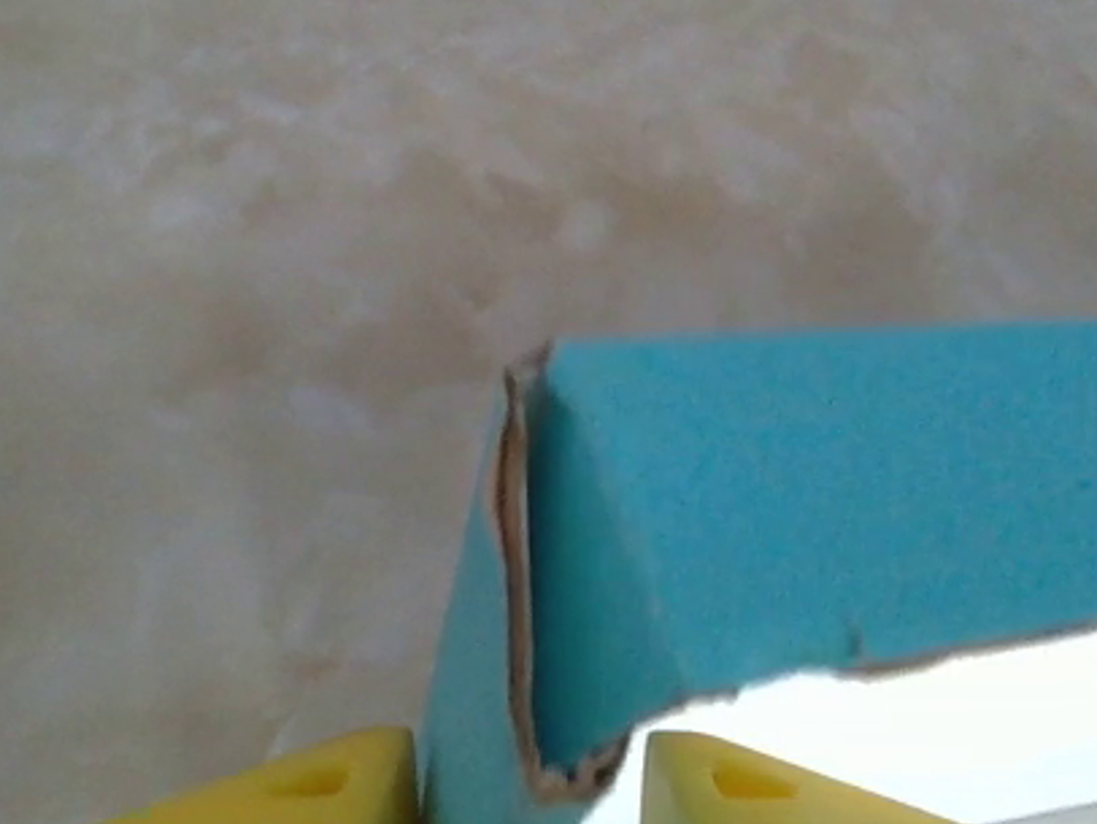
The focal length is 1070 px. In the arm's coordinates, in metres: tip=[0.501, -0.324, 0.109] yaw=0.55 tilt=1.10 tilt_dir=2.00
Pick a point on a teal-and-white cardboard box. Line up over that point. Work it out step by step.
Teal-and-white cardboard box: pixel (947, 482)
Spot straight below the gripper: (531, 783)
Gap right in the image: about 0.016 m
Gap up in the image: about 0.007 m
Image right, in the arm's axes = (cos(yaw), sin(yaw)) = (cos(0.55), sin(0.55)) = (0.853, 0.523)
Image up, in the arm's axes = (-sin(yaw), cos(yaw)) = (-0.523, 0.853)
Move = gap right * image right + gap up * image up = 0.016 * (0.853, 0.523) + 0.007 * (-0.523, 0.853) = (0.010, 0.014) m
Target = tip + move = (0.501, -0.324) + (0.010, 0.014) = (0.511, -0.310) m
Length of the move = sqrt(0.010^2 + 0.014^2) = 0.017 m
Lined up before moving (within 0.02 m)? 0.017 < 0.02, so yes
